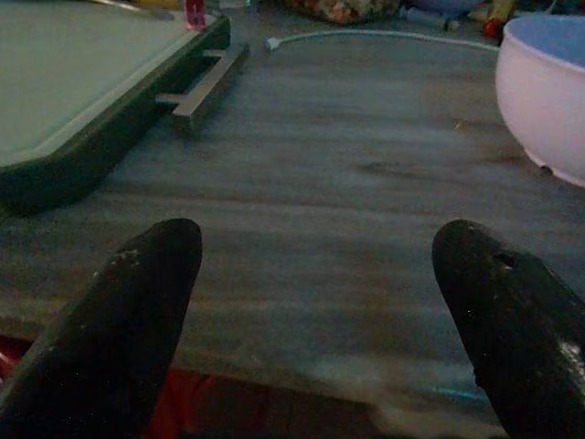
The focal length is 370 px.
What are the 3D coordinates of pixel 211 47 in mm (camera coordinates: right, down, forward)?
(-68, -139, 297)

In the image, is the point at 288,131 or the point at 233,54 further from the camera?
the point at 233,54

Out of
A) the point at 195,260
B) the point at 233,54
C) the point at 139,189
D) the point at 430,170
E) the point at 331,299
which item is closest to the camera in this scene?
the point at 195,260

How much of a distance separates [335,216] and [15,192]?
5.02 inches

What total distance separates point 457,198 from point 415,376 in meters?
0.102

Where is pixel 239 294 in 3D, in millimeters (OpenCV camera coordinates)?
(-20, 26, 128)

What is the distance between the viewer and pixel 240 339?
0.116 meters

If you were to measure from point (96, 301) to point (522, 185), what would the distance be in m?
0.206

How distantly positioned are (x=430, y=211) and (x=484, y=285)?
0.335 feet

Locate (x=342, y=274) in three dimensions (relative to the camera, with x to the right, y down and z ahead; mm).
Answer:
(17, 21, 139)

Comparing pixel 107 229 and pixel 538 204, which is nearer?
pixel 107 229

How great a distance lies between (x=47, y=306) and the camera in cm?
12.0

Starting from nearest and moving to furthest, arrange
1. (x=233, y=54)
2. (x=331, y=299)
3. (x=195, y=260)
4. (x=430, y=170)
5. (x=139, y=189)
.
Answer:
1. (x=195, y=260)
2. (x=331, y=299)
3. (x=139, y=189)
4. (x=430, y=170)
5. (x=233, y=54)

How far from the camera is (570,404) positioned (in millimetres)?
56

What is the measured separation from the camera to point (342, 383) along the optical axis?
0.360 ft

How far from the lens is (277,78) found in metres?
0.284

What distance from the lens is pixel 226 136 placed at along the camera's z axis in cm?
21.1

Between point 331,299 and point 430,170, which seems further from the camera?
point 430,170

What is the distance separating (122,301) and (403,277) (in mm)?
104

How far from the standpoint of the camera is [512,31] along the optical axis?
0.663ft

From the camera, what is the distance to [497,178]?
7.84 inches

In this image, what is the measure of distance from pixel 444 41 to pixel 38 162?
0.410 meters

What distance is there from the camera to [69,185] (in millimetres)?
153
